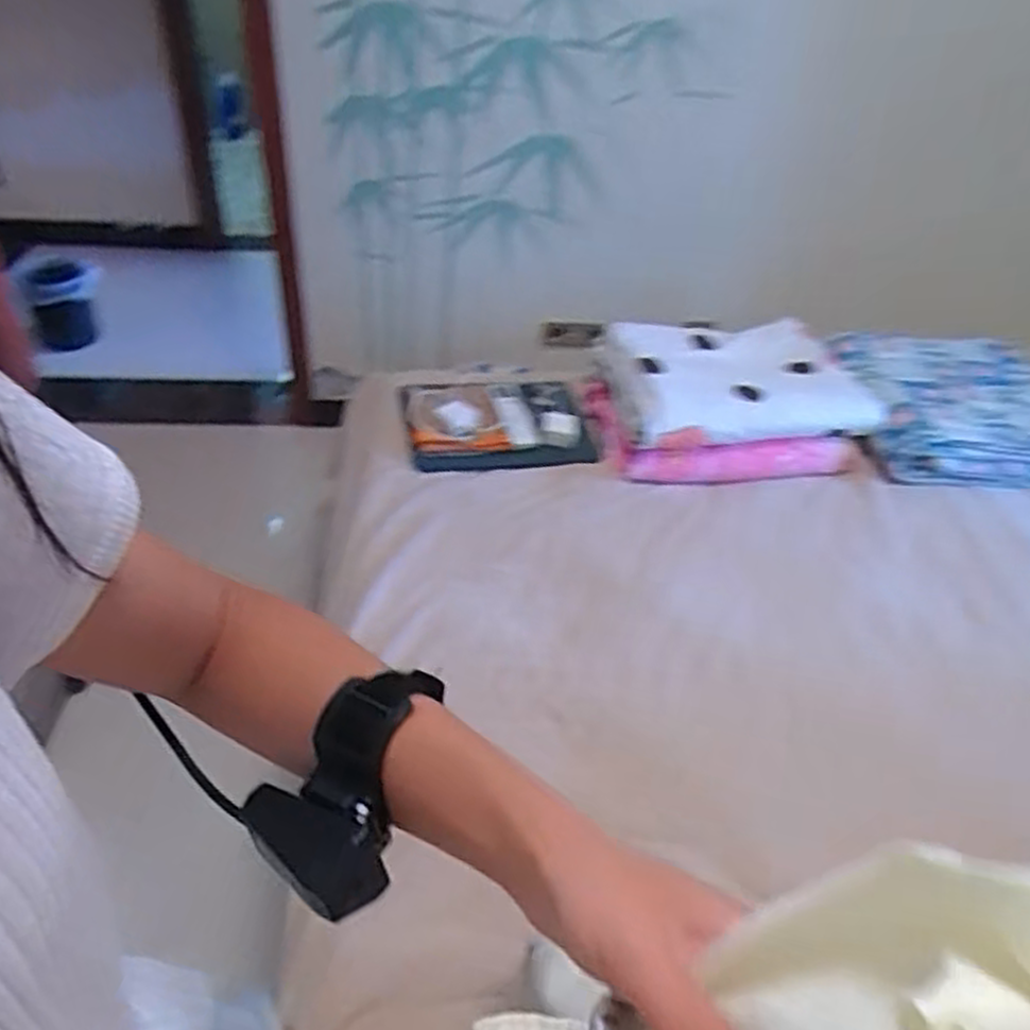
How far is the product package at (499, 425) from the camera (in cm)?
145.9
